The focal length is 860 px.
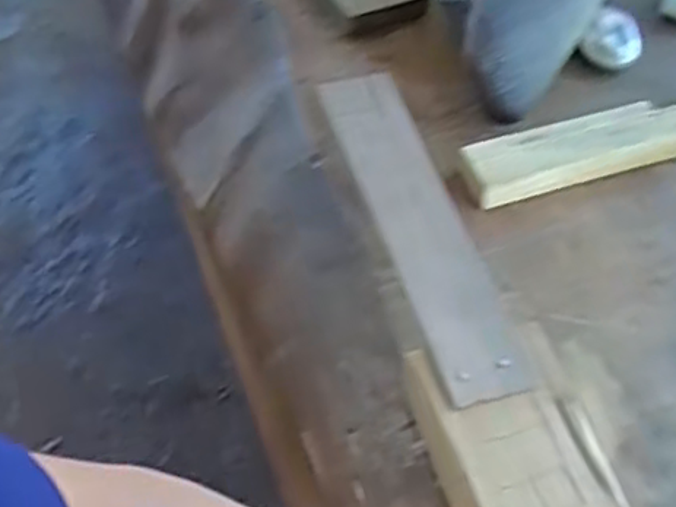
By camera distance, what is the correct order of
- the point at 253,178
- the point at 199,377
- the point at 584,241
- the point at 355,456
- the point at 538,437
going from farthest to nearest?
the point at 199,377 → the point at 253,178 → the point at 584,241 → the point at 355,456 → the point at 538,437

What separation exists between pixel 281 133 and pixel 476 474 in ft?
0.962

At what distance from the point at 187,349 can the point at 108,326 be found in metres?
0.132

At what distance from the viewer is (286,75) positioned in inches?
24.62

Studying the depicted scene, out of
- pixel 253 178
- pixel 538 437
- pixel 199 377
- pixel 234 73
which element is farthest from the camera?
pixel 199 377

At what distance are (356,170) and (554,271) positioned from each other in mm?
131

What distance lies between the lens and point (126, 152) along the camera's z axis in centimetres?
157.5

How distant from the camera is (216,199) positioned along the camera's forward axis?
649mm

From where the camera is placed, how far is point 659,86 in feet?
2.017

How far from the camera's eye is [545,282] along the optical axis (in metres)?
0.508

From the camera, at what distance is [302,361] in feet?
1.731

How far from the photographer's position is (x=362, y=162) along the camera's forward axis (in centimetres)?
50.3

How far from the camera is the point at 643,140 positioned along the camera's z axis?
560mm

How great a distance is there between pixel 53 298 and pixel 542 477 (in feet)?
3.491

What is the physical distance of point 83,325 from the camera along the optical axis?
1.315 m

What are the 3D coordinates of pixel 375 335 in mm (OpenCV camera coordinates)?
(21, 45, 484)

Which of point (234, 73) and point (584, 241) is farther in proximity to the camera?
point (234, 73)

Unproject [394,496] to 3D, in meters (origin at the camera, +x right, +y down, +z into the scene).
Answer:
(0.029, 0.122, 0.449)

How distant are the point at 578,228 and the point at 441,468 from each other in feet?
0.645

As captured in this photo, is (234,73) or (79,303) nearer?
(234,73)

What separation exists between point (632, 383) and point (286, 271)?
0.720ft

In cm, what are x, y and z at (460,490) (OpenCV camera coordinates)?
(5.5, 10.6, 40.1)

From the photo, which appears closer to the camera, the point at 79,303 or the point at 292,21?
the point at 292,21
